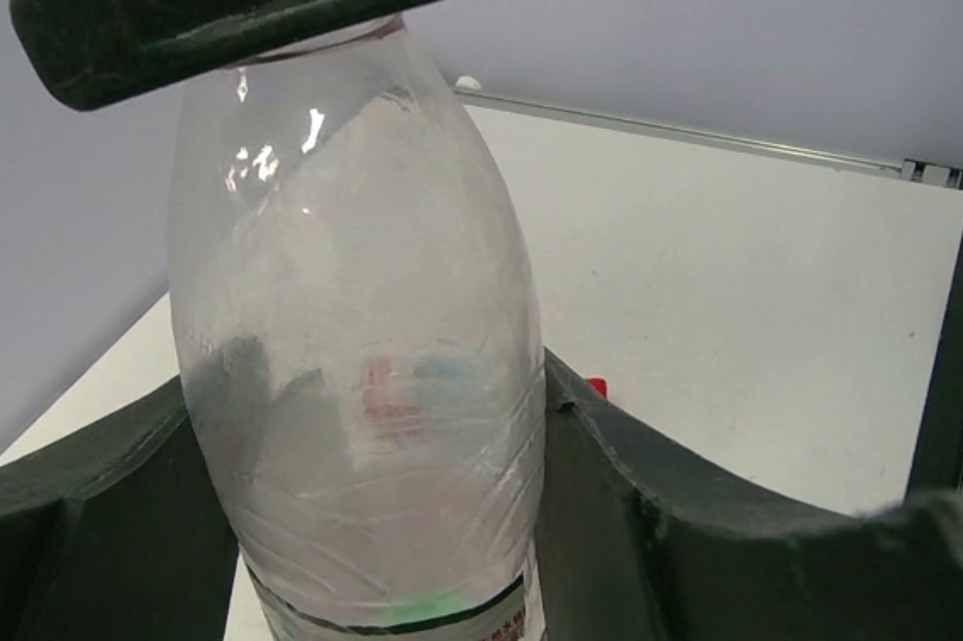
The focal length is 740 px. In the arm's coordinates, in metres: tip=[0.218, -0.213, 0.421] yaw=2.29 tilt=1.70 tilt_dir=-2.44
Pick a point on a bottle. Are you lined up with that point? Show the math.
Bottle: pixel (358, 319)
Spot straight below the gripper: below the image
Gap right in the image ≈ 0.007 m
Gap up in the image ≈ -0.034 m, after correcting for the viewing angle (in raw pixels, the point is above the landing spot)
Image right, in the arm's axes = (cos(yaw), sin(yaw)) = (cos(2.29), sin(2.29)) = (-0.659, 0.752)
Image up, in the arm's axes = (-sin(yaw), cos(yaw)) = (-0.752, -0.659)
Move = gap right × image right + gap up × image up = 0.007 × (-0.659, 0.752) + (-0.034) × (-0.752, -0.659) = (0.021, 0.028) m
Goal = tip + move = (0.218, -0.213) + (0.021, 0.028) = (0.239, -0.185) m
Length of the move = √(0.021² + 0.028²) = 0.035 m
Lined up (within 0.02 m)? 0.035 ≥ 0.02, so no
